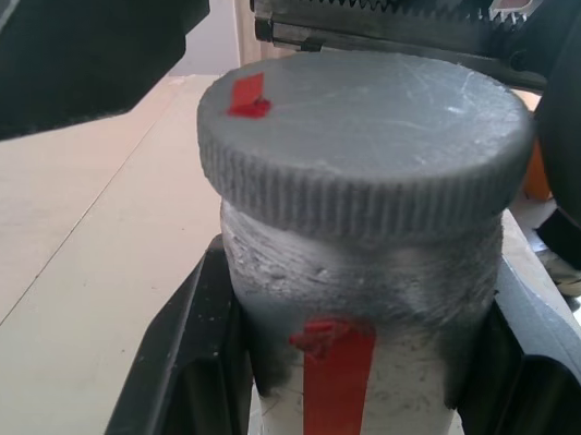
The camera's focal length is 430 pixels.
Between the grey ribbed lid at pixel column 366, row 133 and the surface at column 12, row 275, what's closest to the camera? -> grey ribbed lid at pixel column 366, row 133
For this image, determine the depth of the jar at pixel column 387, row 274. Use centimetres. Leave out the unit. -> 5.5
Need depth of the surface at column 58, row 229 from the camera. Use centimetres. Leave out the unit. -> 37.4
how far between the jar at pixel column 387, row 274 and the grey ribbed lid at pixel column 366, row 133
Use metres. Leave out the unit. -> 0.018
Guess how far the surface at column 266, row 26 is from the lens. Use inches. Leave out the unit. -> 3.9
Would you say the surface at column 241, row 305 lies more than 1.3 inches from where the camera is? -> Yep.
